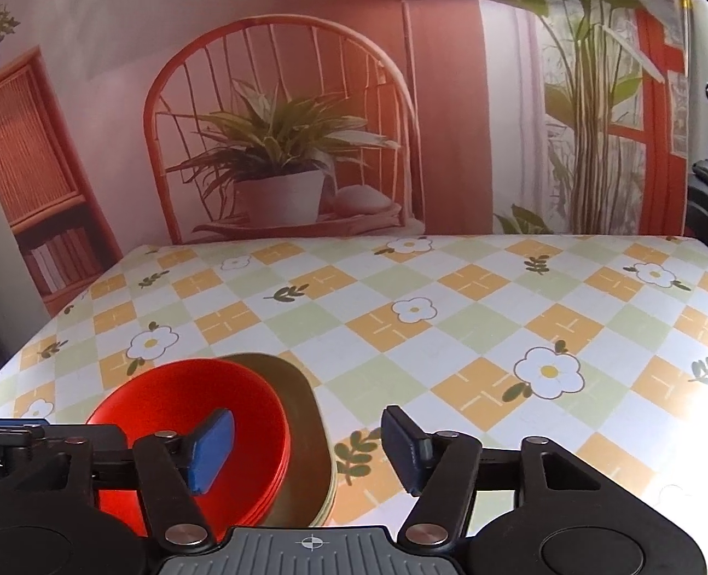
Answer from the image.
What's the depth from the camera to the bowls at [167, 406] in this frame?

18.0 centimetres

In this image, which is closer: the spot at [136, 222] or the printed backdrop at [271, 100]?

the printed backdrop at [271, 100]

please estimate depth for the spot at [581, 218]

61.1 centimetres

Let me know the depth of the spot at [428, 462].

8.9 centimetres

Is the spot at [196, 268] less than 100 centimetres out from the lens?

yes

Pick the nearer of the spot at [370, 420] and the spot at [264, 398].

the spot at [264, 398]

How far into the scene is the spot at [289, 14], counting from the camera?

46.5 centimetres

